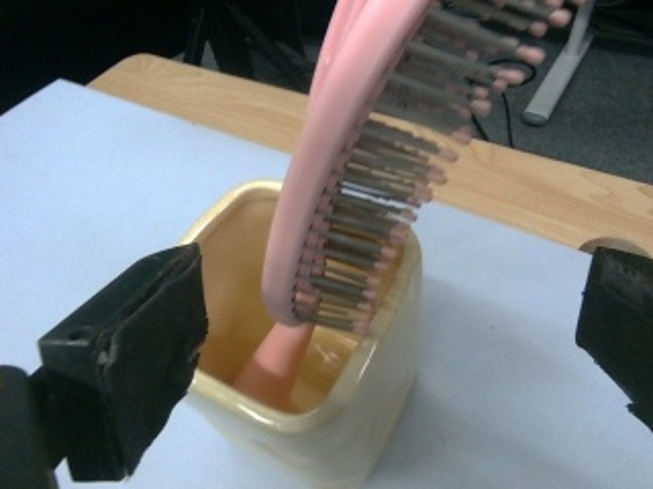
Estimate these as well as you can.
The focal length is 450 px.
Measured from the camera, the handle @ (x=276, y=357) is 7.1 in away.
The distance from the camera to the bristles @ (x=394, y=172) is 3.8 in.
As far as I can tell, the spot at pixel (x=86, y=292) is 11.8 in from the camera.
The spot at pixel (x=500, y=428) lies at roughly 8.3 in from the camera.
Between the spot at pixel (x=352, y=66) and the spot at pixel (x=43, y=119), the one that lies farther from the camera is the spot at pixel (x=43, y=119).
In this image, the depth of the spot at pixel (x=607, y=147) is roughly 45.1 in.
